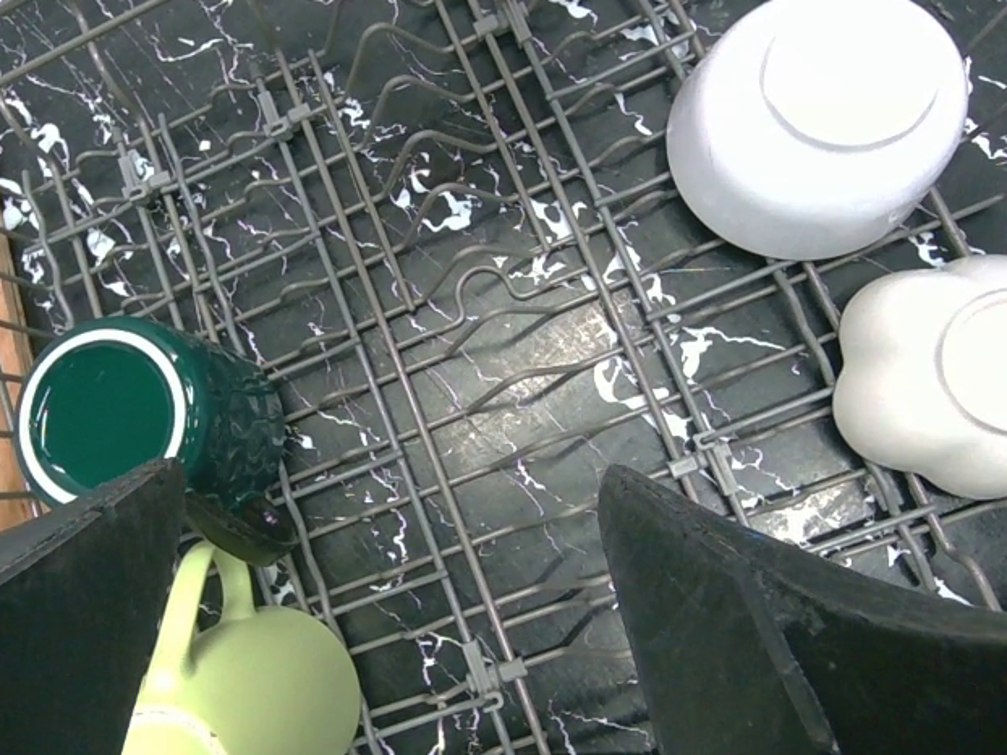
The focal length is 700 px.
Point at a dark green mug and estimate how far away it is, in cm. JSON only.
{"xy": [138, 396], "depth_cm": 26.4}
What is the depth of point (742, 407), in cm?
30.8
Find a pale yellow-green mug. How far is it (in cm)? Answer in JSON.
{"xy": [248, 703], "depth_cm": 24.7}
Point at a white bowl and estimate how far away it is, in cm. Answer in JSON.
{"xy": [815, 125], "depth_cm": 25.4}
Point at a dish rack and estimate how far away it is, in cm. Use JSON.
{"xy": [386, 209], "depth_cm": 35.3}
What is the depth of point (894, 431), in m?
0.26
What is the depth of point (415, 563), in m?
0.33
